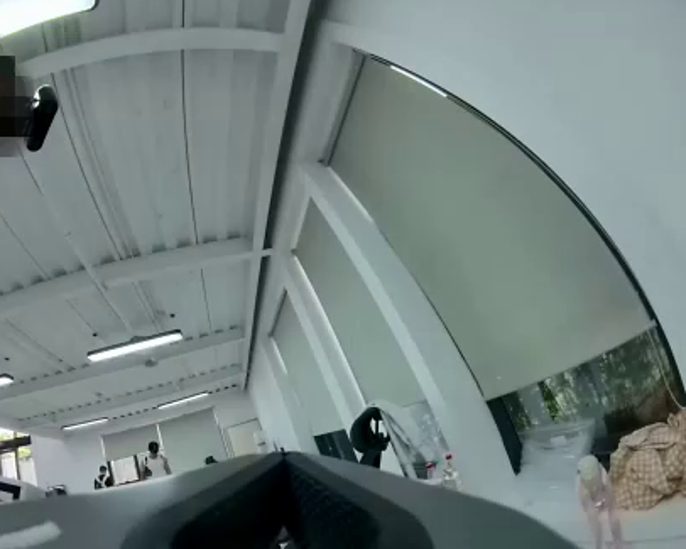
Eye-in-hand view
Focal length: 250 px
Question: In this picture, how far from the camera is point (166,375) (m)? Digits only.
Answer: 3.15

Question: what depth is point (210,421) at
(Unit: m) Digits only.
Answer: 3.34

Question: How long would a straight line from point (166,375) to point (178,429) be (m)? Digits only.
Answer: 0.97

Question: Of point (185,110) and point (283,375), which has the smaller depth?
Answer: point (185,110)

